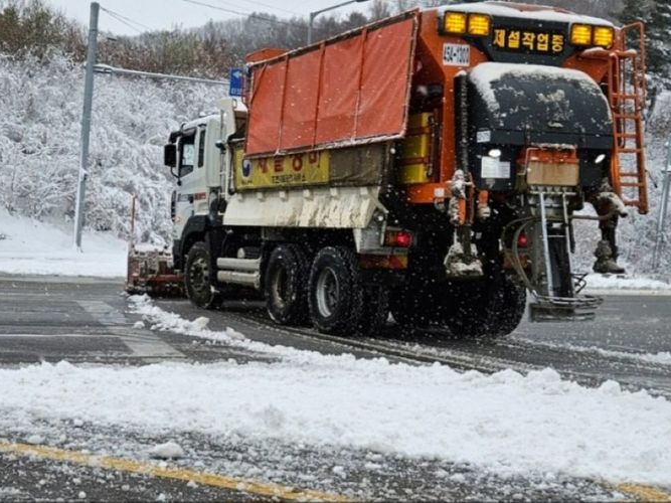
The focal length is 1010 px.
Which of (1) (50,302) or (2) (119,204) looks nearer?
(1) (50,302)

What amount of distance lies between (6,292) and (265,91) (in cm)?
623

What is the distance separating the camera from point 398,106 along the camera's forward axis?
34.1 ft

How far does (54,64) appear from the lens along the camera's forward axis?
119 feet

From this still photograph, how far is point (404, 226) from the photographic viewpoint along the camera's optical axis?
36.6 ft

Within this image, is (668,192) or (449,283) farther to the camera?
(668,192)

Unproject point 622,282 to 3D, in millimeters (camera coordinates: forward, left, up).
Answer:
(29290, -8360, -895)

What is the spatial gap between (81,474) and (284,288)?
8.24m

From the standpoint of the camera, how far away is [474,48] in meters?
10.5

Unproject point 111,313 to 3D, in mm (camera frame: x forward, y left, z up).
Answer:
(13708, 3051, -841)

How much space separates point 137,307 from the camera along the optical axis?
14.8 meters

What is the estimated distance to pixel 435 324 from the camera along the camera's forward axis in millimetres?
13421

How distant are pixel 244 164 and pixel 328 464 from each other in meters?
9.28

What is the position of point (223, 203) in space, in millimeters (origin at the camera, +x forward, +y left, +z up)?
(14902, 1652, 707)

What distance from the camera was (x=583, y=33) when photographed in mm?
10990

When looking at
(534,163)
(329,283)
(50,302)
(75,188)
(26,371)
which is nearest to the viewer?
(26,371)

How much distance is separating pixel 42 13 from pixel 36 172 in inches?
273

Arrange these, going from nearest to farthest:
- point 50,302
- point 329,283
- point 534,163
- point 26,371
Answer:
point 26,371 < point 534,163 < point 329,283 < point 50,302

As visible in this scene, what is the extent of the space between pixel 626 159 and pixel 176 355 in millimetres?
6458

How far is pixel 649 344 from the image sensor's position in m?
12.3

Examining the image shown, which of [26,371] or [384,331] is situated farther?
[384,331]

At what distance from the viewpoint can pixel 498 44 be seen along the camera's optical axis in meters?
10.6

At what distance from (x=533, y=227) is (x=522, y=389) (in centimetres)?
342
